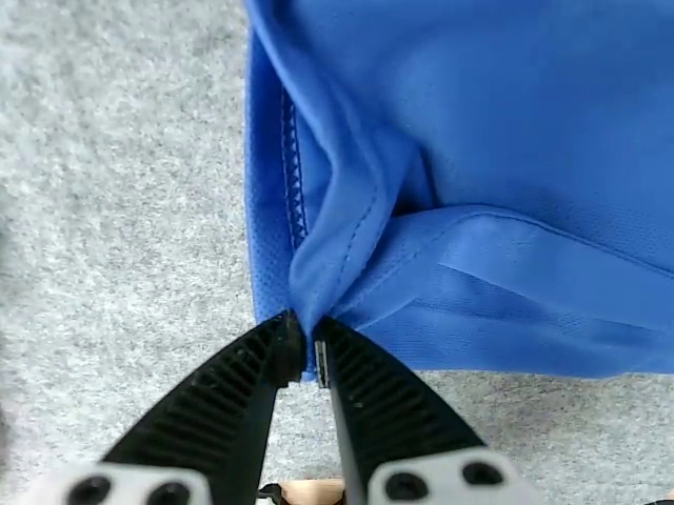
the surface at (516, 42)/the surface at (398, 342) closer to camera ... surface at (516, 42)
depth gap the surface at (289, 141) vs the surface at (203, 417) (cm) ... 5
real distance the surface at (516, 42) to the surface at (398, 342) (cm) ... 10
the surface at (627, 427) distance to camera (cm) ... 23
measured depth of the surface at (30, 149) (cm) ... 16
